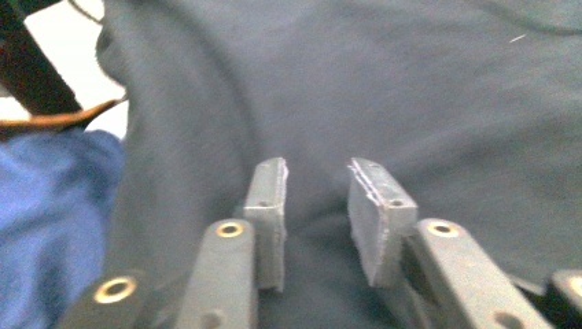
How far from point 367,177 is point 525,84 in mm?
136

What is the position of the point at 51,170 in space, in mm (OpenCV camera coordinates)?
(-163, 5, 202)

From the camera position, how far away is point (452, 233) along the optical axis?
66 millimetres

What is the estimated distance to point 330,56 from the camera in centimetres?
17.8

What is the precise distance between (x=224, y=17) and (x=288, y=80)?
0.224 ft

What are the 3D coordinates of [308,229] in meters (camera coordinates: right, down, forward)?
(0.007, 0.025, 0.116)

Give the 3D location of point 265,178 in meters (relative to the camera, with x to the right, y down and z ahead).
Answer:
(-0.008, 0.005, 0.092)

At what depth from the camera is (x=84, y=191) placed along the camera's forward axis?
19.7 centimetres

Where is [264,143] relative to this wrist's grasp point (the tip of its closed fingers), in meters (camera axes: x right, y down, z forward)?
(-0.022, -0.017, 0.033)

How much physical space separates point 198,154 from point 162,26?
103 mm

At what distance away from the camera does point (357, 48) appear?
180mm

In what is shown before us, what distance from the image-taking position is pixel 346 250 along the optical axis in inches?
4.21

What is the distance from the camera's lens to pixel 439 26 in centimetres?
18.5

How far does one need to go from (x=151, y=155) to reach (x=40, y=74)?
13.65 inches

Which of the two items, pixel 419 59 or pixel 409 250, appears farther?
pixel 419 59

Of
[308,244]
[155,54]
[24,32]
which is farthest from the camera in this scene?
[24,32]

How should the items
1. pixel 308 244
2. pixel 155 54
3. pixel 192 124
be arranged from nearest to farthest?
pixel 308 244, pixel 192 124, pixel 155 54

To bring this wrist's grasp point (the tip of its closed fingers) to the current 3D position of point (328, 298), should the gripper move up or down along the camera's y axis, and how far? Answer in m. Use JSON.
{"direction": "down", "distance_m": 0.037}

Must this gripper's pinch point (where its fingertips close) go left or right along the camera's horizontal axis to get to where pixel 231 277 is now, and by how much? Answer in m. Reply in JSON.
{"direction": "left", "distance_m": 0.020}

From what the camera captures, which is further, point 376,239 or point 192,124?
point 192,124

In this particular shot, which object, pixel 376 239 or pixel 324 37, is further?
pixel 324 37

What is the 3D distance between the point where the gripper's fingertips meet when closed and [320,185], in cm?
1.5

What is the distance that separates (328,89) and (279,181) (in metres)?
0.094

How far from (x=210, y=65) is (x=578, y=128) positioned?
18.5 centimetres

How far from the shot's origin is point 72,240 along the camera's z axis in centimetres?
17.5

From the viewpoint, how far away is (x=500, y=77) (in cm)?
16.6

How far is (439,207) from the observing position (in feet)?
0.389
